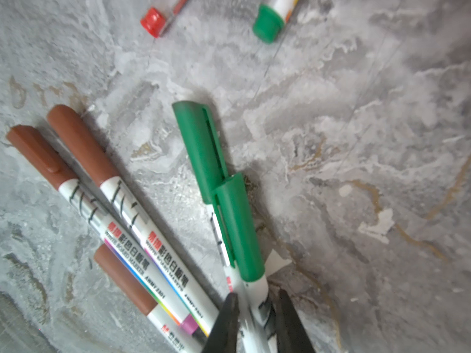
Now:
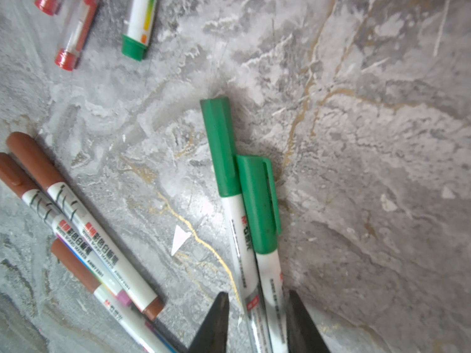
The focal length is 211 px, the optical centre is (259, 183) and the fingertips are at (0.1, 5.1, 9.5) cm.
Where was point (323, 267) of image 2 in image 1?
[464, 322]
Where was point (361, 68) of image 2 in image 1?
out of view
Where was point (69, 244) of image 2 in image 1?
[122, 254]
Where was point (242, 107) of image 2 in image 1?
[402, 125]
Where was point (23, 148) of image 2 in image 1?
[70, 127]
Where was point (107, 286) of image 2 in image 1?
[170, 310]
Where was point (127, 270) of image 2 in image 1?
[197, 293]
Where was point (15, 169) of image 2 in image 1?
[48, 150]
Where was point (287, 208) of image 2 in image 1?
[433, 251]
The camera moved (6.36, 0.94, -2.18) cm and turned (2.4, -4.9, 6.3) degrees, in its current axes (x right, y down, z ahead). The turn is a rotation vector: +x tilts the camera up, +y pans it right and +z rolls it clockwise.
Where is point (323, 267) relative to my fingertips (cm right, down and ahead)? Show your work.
Match in image 1: (464, 322)
Lens distortion: small
Without the rotation = (464, 322) rotated by (-2.4, 4.9, -6.3) degrees = (526, 322)
Parallax in x = 526 − 323 = 203 px
Pixels from centre = 526 − 259 = 267 px
Depth = (focal length × move right − pixels from centre × move ahead) ÷ parallax = (211 × 6.36 − 267 × (-2.18)) ÷ 203 = (1341.96 − (-582.06)) ÷ 203 = 1924.02 ÷ 203 = 9.5 cm
Right of the camera ≈ 2.9 cm
Down from the camera ≈ 3.5 cm
From the fingertips = (right, down, depth) − fingertips = (2.9, 3.5, 9.5) − (0.1, 5.1, 9.5) = (2.8, -1.6, 0.0) cm
Between the fingers? maybe
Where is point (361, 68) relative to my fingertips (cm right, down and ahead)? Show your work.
Match in image 1: out of view, so can't triangulate
Depth by eye ≈ 7.8 cm
Right of the camera ≈ 3.8 cm
Down from the camera ≈ -4.0 cm
From the fingertips = (right, down, depth) − fingertips = (3.8, -4.0, 7.8) − (0.1, 5.1, 9.5) = (3.7, -9.1, -1.7) cm
Between the fingers? no
